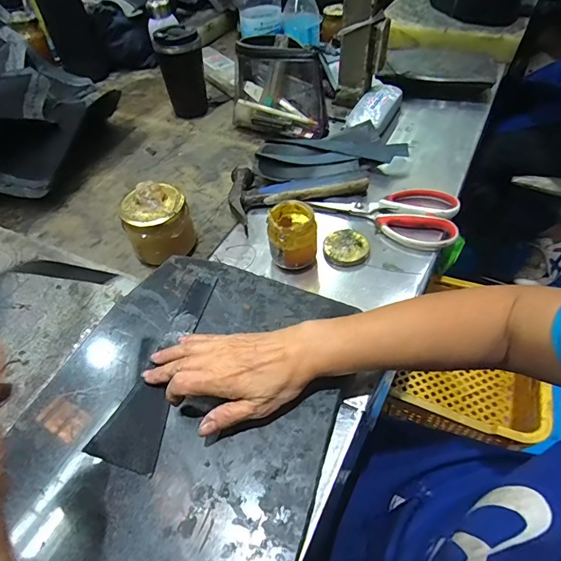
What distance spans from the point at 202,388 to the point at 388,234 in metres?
0.320

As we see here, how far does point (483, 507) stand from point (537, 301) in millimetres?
174

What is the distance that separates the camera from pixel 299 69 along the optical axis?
66.3 cm

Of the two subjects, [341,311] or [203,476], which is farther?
[341,311]

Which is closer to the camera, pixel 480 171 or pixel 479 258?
pixel 480 171

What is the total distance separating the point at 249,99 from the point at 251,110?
0.020 meters

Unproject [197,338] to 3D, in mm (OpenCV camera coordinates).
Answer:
(-79, 55, 384)

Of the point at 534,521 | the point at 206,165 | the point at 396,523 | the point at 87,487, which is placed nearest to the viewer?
the point at 534,521

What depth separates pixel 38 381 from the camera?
390mm

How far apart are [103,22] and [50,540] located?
957 mm

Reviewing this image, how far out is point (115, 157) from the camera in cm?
71.1

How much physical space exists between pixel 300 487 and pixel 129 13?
3.405ft

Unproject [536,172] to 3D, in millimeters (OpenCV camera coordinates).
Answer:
(621, -263, 964)

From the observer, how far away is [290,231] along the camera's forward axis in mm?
448

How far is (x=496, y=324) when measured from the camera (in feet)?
1.088

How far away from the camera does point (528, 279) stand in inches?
46.67

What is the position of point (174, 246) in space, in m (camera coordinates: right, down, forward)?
(-0.141, -0.046, 0.531)

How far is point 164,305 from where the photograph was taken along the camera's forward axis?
1.408 feet

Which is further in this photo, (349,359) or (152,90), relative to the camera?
(152,90)

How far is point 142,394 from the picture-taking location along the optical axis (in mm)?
368

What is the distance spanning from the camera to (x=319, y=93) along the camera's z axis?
0.647 meters

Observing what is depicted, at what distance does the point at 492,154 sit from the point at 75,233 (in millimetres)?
951

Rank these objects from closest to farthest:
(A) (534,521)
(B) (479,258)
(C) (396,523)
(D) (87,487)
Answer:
(A) (534,521) → (D) (87,487) → (C) (396,523) → (B) (479,258)
